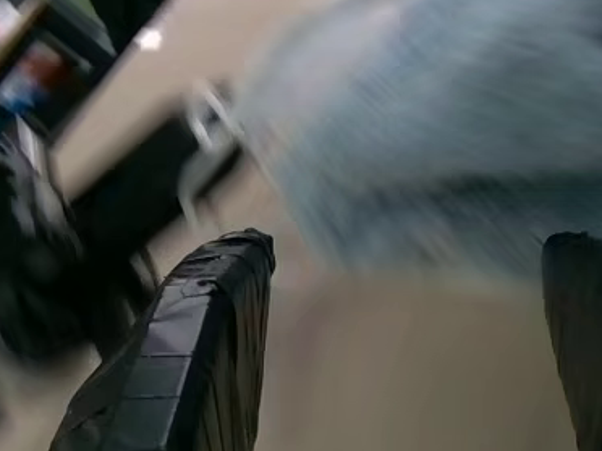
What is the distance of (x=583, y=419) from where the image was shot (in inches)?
3.14

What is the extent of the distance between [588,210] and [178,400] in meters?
0.07

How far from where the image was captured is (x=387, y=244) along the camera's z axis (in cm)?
12.1

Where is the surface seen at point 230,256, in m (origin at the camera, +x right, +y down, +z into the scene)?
(-0.009, 0.004, 0.086)

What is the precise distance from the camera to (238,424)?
0.07 m

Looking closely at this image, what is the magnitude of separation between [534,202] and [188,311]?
6.0cm

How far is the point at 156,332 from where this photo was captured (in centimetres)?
6.9

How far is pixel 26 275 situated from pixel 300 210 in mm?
90

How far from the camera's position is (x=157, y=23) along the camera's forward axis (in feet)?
1.90

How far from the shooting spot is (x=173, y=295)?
7.5 cm

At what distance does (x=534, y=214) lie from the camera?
10.3 cm

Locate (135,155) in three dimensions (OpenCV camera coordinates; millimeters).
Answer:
(-48, -20, 187)

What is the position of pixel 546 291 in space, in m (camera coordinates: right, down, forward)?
(0.035, 0.009, 0.088)

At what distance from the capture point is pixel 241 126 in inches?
5.61

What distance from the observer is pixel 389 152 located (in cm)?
11.0

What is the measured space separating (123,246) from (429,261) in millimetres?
103
